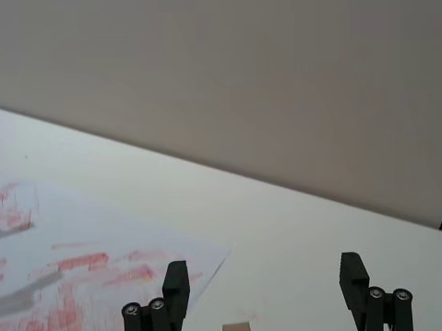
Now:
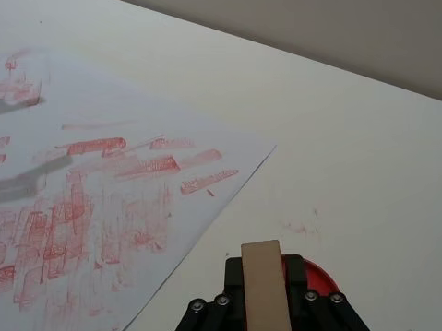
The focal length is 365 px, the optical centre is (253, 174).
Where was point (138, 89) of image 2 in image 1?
[116, 211]
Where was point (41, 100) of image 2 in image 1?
[31, 224]
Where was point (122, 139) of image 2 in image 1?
[104, 254]
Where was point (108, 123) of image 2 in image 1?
[92, 241]
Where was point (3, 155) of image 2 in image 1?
[0, 275]
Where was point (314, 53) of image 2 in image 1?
[256, 174]
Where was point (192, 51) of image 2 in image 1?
[158, 176]
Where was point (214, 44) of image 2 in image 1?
[176, 170]
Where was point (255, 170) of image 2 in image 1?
[215, 271]
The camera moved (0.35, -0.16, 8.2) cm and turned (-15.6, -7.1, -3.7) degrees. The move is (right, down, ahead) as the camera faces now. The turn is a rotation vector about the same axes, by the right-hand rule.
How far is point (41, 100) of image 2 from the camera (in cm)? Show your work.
In image 1: (31, 224)
Lens distortion: small
Without the rotation = (31, 224) rotated by (15.6, 7.1, 3.7) degrees = (89, 112)
Disparity in x = 89 - 41 = 48 px
Pixels from centre = 89 - 253 = -164 px
Depth = (focal length * move right - pixels from centre * move ahead) / disparity = (365 * 0.35 - (-164) * 8.2) / 48 = (127.75 - (-1344.8)) / 48 = 1472.55 / 48 = 30.7 cm
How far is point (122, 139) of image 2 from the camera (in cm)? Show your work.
In image 1: (104, 254)
Lens distortion: small
Without the rotation = (104, 254) rotated by (15.6, 7.1, 3.7) degrees = (155, 144)
Disparity in x = 155 - 122 = 33 px
Pixels from centre = 155 - 253 = -98 px
Depth = (focal length * move right - pixels from centre * move ahead) / disparity = (365 * 0.35 - (-98) * 8.2) / 33 = (127.75 - (-803.6)) / 33 = 931.35 / 33 = 28.2 cm
